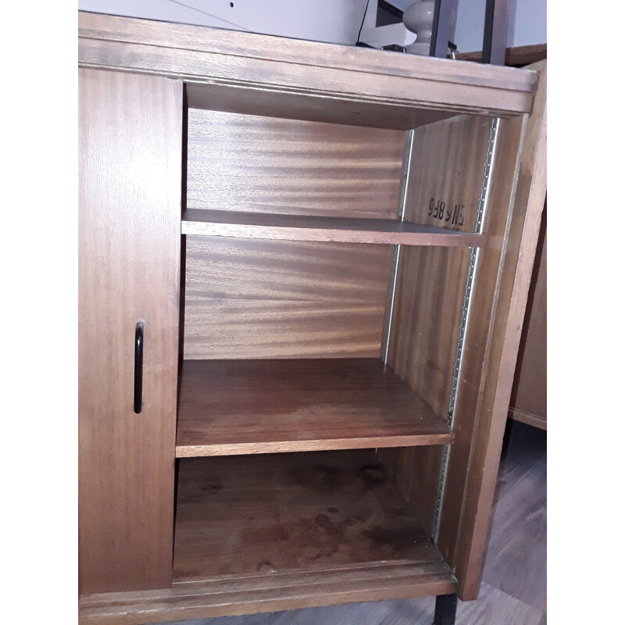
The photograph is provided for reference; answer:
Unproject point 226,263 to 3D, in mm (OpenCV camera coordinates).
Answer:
(-217, -123, 1275)

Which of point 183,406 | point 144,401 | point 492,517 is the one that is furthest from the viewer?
point 492,517

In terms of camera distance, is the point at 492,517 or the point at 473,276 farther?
the point at 492,517

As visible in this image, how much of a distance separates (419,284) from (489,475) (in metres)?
0.46

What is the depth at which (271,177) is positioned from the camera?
1234mm

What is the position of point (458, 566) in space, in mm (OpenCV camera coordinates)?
(295, 510, 1021)

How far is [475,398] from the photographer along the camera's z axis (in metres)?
0.96

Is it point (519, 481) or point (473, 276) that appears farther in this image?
point (519, 481)

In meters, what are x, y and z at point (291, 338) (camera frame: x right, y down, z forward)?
(-0.06, 0.07, 1.36)

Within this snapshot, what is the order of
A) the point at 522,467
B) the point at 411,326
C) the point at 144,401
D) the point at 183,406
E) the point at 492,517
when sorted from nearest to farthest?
the point at 144,401, the point at 183,406, the point at 411,326, the point at 492,517, the point at 522,467

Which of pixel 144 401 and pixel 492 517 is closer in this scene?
pixel 144 401

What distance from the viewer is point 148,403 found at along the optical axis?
83 centimetres

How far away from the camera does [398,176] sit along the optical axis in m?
1.30

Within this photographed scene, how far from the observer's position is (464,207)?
1001mm

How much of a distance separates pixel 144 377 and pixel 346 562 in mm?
571

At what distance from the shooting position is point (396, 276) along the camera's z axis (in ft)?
4.46

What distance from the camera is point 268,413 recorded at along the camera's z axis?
3.29 ft

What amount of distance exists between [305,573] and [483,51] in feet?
3.40

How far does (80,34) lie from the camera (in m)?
0.67

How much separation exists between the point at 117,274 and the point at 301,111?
0.51m

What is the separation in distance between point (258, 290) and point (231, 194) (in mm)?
250

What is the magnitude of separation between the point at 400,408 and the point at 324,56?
0.70 metres

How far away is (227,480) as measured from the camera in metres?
1.30
